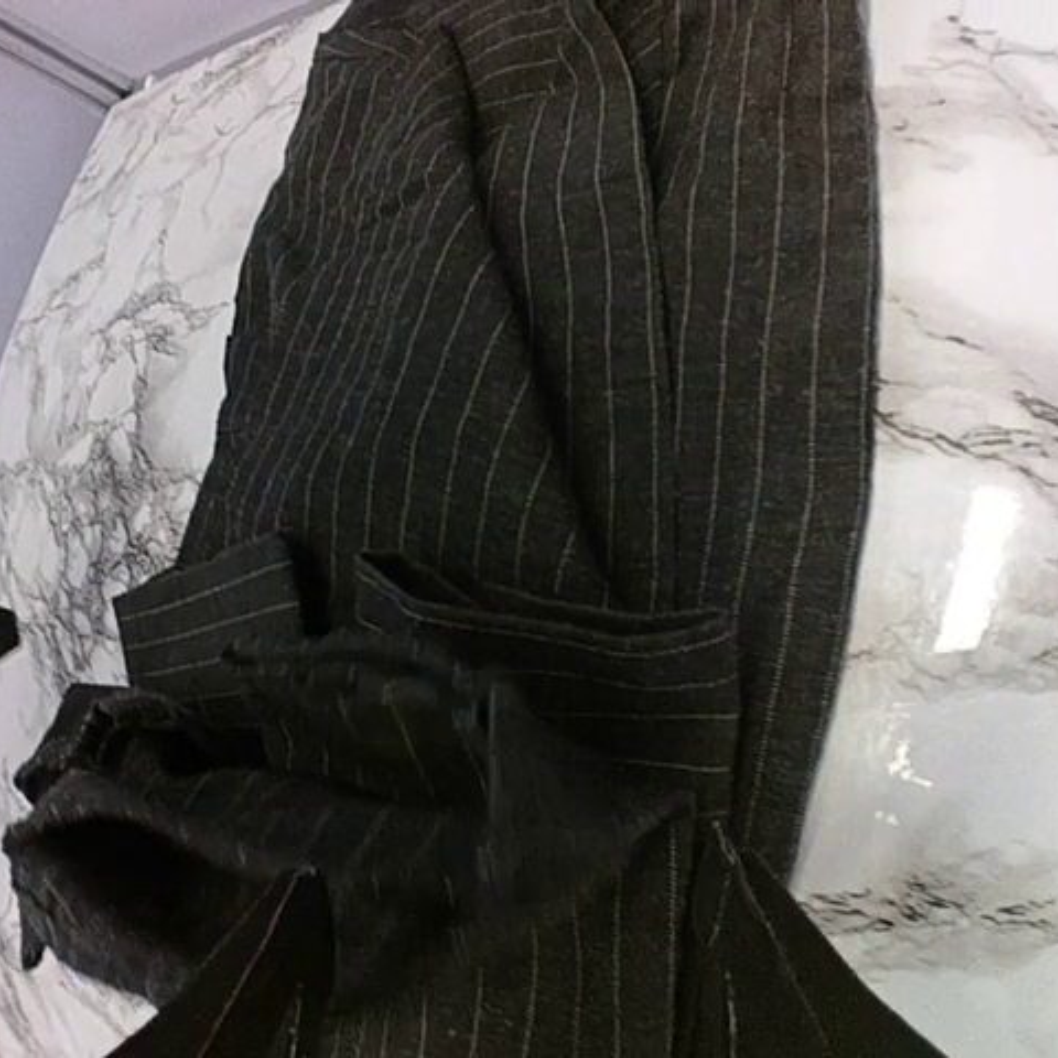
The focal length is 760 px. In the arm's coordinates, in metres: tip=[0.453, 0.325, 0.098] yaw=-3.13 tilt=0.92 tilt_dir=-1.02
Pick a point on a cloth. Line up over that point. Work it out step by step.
Cloth: at (488, 644)
Spot straight below the gripper: (661, 850)
Error right in the image ≈ -0.030 m
Error up in the image ≈ 0.044 m
Image right, in the arm's axes = (cos(yaw), sin(yaw)) = (cos(-3.13), sin(-3.13)) = (-1.000, -0.012)
Image up, in the arm's axes = (-sin(yaw), cos(yaw)) = (0.012, -1.000)
Move = error right * image right + error up * image up = -0.030 * (-1.000, -0.012) + 0.044 * (0.012, -1.000) = (0.031, -0.044) m
Target = tip + move = (0.453, 0.325) + (0.031, -0.044) = (0.484, 0.281) m
Length of the move = sqrt(0.031^2 + (-0.044)^2) = 0.054 m
Lined up before the move (within 0.02 m)? 0.054 >= 0.02, so no
